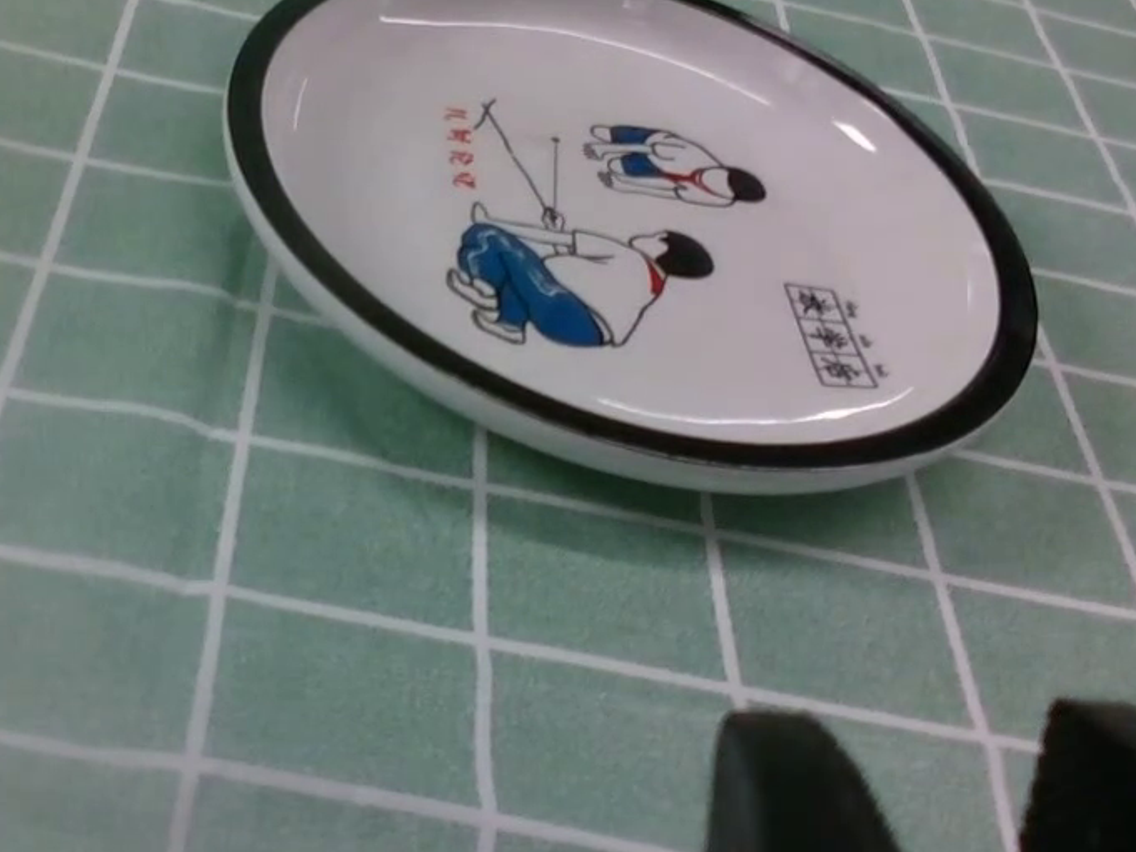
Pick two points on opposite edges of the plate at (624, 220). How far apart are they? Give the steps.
Physical size ≈ 18.7 cm
Opposite edges: (232, 77), (1024, 374)
Size in the image = √((1024 - 232)² + (374 - 77)²) = 846 px
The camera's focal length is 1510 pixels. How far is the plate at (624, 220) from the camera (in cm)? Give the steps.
Depth = focal length × physical size / size in the image = 1510 × 18.7 / 846 = 33.4 cm
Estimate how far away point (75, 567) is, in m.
0.265
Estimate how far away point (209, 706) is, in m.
0.251
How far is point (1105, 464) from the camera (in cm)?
35.1
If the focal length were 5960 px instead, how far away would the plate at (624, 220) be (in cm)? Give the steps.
Depth = focal length × physical size / size in the image = 5960 × 18.7 / 846 = 131.7 cm
